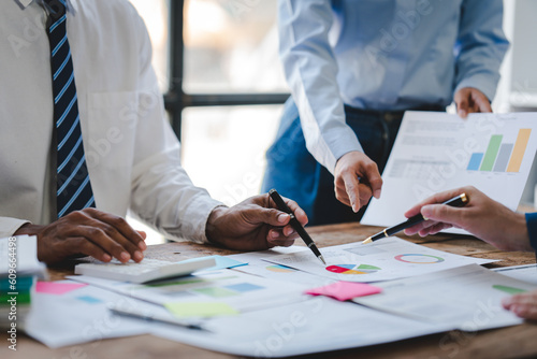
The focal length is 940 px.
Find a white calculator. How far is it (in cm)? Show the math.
Location: (143, 269)
Edge pixels: (74, 272), (215, 264)
Size in the image = √((215 - 74)² + (272 - 264)²) = 141 px
Real size ≈ 16.2 cm
Depth = focal length · real size / size in the image = 940 · 16.2 / 141 = 108.0 cm
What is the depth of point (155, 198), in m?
1.469
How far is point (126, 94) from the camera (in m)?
1.476
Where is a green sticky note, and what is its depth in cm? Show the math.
Location: (200, 309)
Edge pixels: (167, 309), (237, 312)
Size in the image = √((237 - 167)² + (312 - 309)²) = 70 px
Real size ≈ 7.4 cm
Depth = focal length · real size / size in the image = 940 · 7.4 / 70 = 99.4 cm
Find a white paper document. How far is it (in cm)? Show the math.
Location: (208, 289)
Edge pixels: (71, 278), (303, 296)
Size in the image = √((303 - 71)² + (296 - 278)²) = 233 px
Real size ≈ 25.8 cm
Depth = focal length · real size / size in the image = 940 · 25.8 / 233 = 104.1 cm
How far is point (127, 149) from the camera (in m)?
1.468
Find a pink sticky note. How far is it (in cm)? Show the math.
Location: (345, 290)
Edge pixels: (306, 291), (381, 289)
Size in the image = √((381 - 306)² + (291 - 289)²) = 75 px
Real size ≈ 8.4 cm
Depth = focal length · real size / size in the image = 940 · 8.4 / 75 = 105.3 cm
